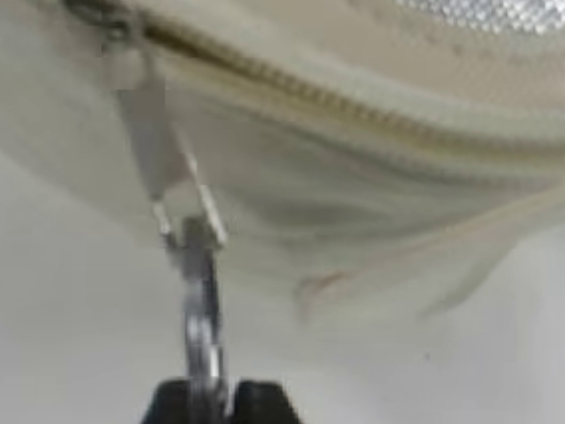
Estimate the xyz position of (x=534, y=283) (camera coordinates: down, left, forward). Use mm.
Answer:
(17, -60, 242)

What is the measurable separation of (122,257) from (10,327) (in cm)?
3.1

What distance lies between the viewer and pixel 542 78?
11.1 cm

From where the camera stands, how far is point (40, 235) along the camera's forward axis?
235mm

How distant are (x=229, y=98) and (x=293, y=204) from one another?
0.087 feet

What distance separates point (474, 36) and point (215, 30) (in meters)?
0.03

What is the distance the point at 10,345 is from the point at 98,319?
2.1 centimetres

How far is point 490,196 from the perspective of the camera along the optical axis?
0.390ft

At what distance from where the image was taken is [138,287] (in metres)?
0.23

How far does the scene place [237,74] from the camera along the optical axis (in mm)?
107

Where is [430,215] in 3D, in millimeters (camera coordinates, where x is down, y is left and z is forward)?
(0, -19, 127)

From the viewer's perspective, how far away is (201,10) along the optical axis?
105mm

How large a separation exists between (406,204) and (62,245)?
131 millimetres

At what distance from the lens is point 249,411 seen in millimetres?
108

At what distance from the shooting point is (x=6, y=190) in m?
0.24

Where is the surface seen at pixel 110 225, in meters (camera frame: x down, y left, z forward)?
(0.003, 0.042, 0.237)

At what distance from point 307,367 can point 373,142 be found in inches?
5.04

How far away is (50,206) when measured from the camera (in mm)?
238
